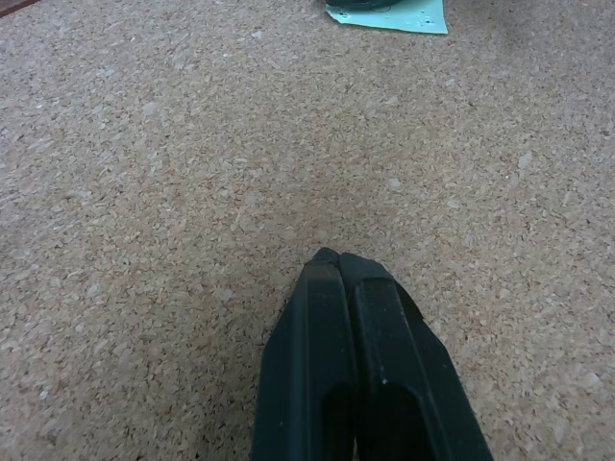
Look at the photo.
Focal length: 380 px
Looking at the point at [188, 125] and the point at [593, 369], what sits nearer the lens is the point at [593, 369].
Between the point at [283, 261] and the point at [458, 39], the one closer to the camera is the point at [283, 261].
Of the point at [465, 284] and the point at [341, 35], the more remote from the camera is the point at [341, 35].
